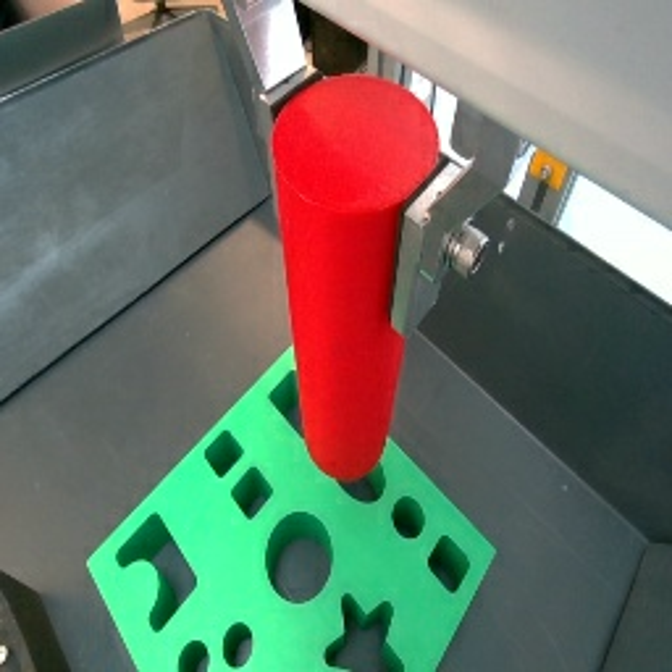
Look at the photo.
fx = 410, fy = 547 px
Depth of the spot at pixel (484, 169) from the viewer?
4 in
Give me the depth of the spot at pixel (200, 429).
17 in
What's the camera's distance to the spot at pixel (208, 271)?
21 in
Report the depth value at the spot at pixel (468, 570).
12 in
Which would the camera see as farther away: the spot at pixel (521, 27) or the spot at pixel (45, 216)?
the spot at pixel (45, 216)
